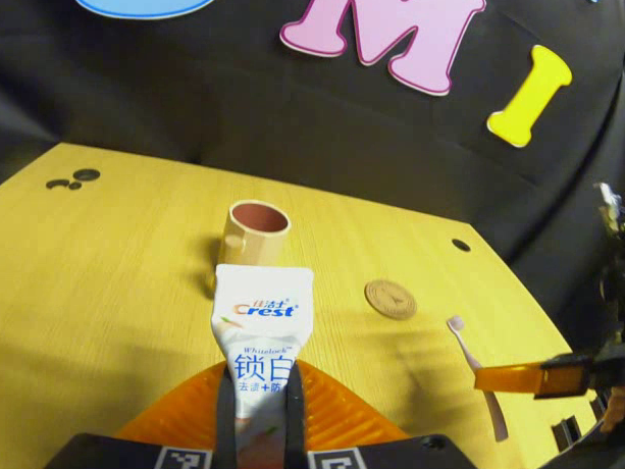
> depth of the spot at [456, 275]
Around 23.6in
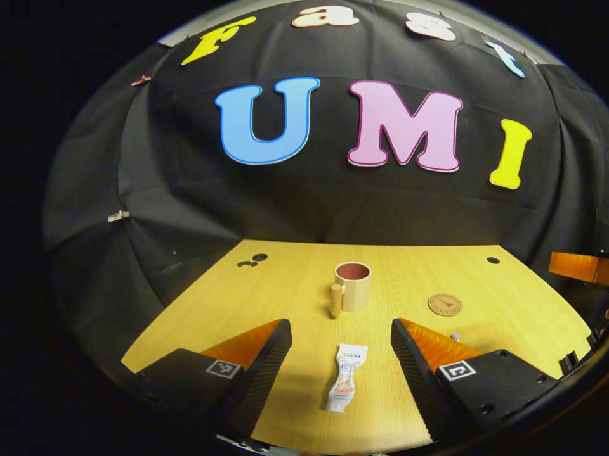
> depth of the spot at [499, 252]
Around 19.6in
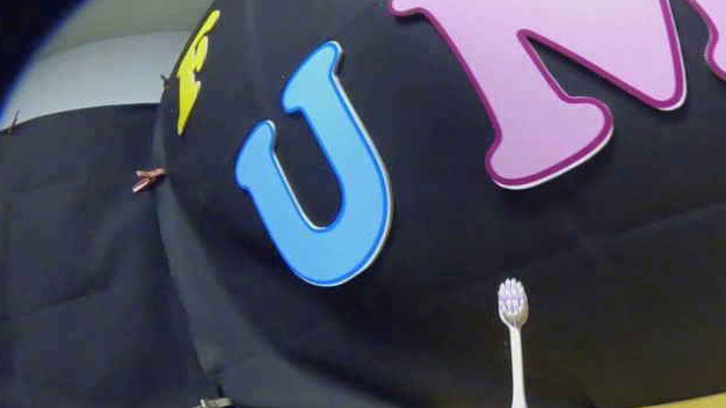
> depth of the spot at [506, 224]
Around 13.0in
